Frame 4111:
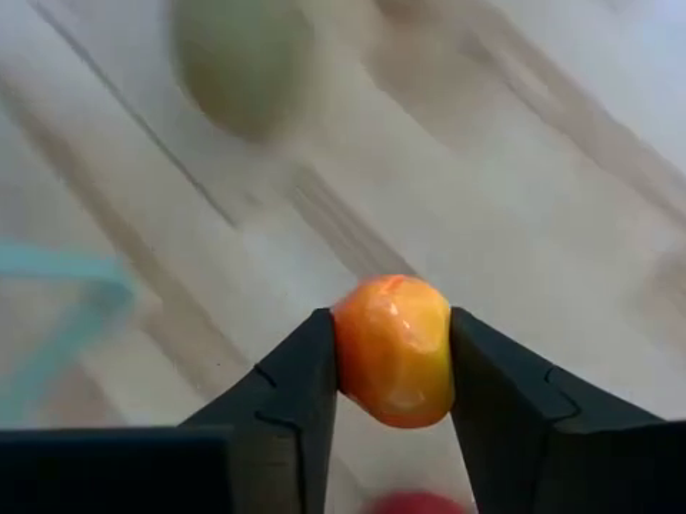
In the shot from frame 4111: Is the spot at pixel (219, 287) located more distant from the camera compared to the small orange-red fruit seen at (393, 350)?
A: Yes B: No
A
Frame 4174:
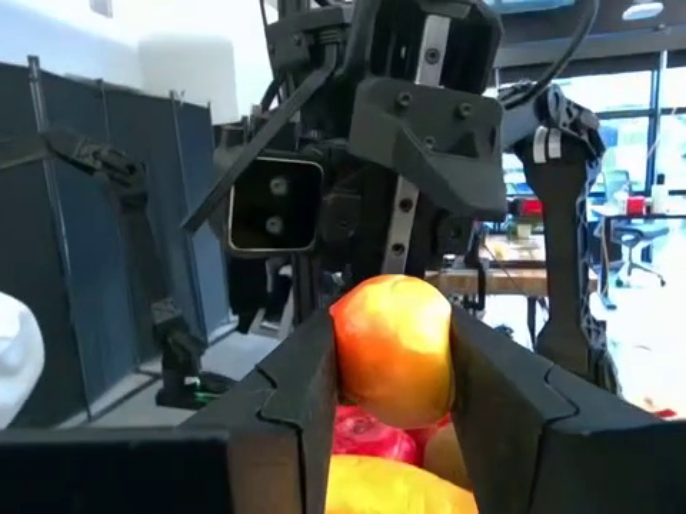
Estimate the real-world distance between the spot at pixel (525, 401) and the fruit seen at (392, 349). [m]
0.022 metres
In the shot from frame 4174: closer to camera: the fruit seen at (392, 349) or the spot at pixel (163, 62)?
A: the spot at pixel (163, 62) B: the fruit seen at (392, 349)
B
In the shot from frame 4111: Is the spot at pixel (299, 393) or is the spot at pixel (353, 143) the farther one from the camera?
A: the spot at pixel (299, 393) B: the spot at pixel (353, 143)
B
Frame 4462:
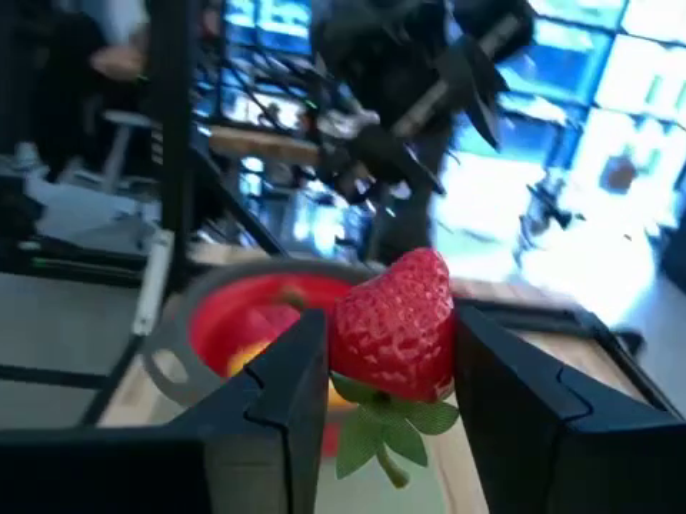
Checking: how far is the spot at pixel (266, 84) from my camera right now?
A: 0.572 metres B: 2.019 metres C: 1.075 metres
B
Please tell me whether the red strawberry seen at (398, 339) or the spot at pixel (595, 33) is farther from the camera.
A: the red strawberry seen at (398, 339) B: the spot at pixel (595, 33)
B
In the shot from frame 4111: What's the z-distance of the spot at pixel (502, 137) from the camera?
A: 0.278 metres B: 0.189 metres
B
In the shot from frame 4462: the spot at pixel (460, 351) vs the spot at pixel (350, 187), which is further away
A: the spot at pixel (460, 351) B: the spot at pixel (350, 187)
B
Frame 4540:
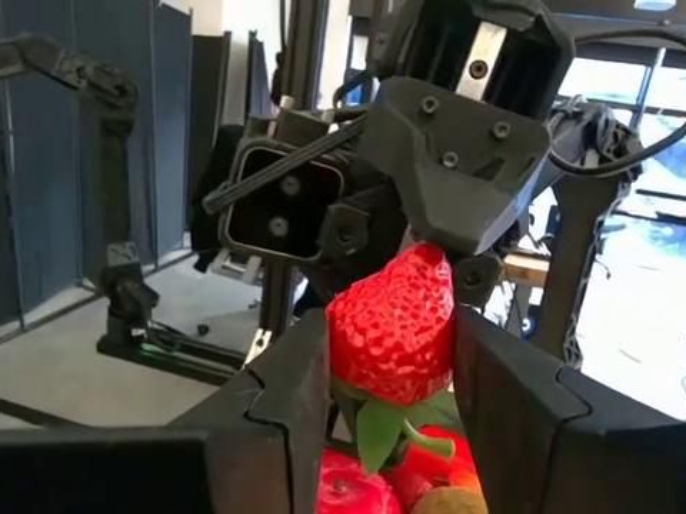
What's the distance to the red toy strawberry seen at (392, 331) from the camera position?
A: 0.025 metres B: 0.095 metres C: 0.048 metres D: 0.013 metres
B
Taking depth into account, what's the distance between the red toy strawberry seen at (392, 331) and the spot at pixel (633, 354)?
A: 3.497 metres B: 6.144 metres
A
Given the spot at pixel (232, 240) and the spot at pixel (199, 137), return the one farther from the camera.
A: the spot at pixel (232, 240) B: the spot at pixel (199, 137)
B
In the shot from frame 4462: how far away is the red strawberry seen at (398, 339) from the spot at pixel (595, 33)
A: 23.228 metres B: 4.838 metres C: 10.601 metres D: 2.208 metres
B
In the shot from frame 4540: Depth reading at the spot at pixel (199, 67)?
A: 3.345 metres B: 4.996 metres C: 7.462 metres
A
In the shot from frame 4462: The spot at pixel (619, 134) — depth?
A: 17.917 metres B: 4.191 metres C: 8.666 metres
B
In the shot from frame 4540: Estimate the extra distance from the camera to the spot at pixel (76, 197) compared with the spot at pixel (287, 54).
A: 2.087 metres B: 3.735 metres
A
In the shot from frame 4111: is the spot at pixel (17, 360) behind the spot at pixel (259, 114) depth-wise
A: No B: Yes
B
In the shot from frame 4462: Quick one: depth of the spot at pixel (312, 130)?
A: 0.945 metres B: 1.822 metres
B
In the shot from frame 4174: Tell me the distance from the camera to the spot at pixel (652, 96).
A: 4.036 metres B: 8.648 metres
A
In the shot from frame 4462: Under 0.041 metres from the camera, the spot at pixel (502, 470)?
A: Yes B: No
B
